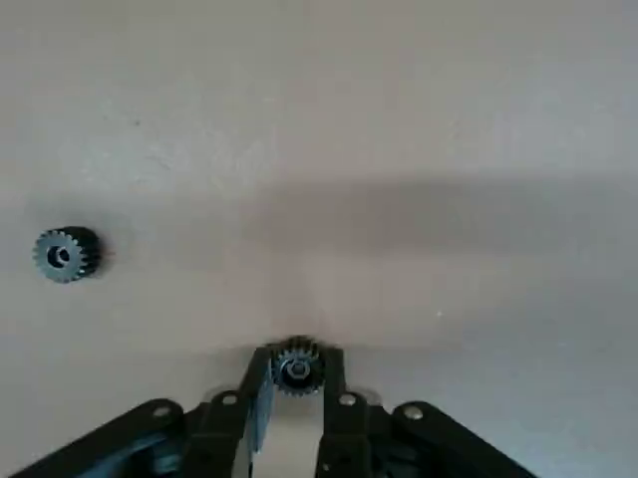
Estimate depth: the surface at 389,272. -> 158 mm
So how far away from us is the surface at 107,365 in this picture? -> 166 mm
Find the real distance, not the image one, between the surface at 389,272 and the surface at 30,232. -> 148 mm
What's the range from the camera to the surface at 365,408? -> 105 mm
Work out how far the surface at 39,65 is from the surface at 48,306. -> 97 mm
